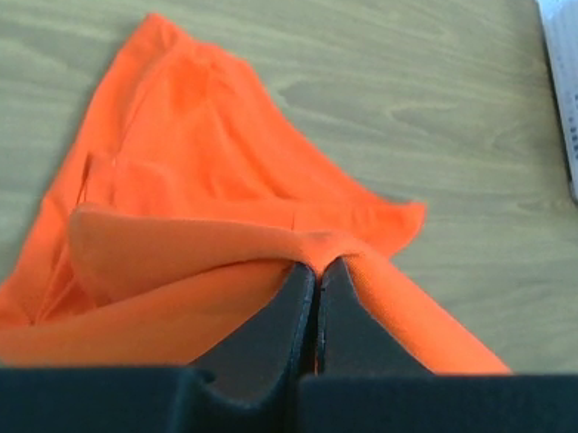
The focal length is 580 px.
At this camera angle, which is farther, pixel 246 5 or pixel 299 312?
pixel 246 5

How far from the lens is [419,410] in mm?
32

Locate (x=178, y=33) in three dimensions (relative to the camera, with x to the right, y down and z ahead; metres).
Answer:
(-0.067, -0.113, 0.359)

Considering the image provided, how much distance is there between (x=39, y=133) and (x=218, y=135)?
10.1 cm

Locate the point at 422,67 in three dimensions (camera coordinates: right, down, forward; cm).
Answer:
(11.8, -13.2, 50.1)

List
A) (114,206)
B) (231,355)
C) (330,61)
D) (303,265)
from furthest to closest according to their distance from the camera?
(330,61), (114,206), (303,265), (231,355)

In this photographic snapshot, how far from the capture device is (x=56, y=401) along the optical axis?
0.034 metres

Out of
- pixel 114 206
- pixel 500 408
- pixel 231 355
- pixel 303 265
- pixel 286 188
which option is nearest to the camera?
pixel 500 408

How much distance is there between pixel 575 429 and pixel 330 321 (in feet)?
0.229

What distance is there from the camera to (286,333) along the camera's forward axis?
0.095 meters

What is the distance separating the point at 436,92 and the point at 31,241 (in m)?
0.355

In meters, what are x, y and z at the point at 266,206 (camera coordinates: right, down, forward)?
(-0.013, -0.007, 0.373)

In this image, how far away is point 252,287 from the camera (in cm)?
15.3

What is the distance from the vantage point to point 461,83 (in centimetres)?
52.9

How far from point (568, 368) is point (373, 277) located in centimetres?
47.6

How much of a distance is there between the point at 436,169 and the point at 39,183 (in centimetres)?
31.0

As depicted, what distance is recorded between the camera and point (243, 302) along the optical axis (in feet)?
0.510

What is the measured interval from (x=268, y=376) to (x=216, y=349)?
0.015 metres

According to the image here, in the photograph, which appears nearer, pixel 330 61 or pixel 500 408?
pixel 500 408

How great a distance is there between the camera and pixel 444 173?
1.603 ft

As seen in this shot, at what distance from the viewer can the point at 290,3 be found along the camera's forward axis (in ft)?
1.407

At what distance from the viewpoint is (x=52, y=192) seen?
304 mm

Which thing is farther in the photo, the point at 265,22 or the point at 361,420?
the point at 265,22
